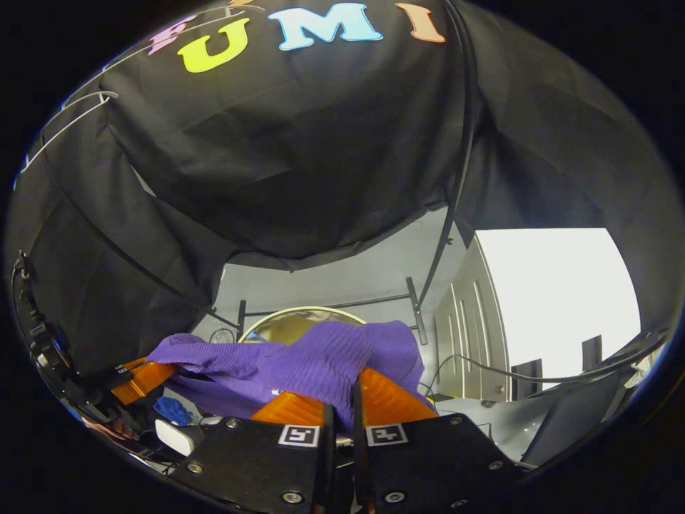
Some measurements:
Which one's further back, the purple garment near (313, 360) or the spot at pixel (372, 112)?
the spot at pixel (372, 112)

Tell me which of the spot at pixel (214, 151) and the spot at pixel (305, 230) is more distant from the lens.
the spot at pixel (305, 230)

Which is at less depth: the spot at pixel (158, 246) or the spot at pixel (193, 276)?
the spot at pixel (158, 246)

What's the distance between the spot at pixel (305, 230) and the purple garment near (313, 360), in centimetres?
101.8 cm

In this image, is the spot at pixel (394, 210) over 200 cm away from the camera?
no

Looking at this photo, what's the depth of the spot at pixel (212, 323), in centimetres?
105.4 cm

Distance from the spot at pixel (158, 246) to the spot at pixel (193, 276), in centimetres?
30.2 cm

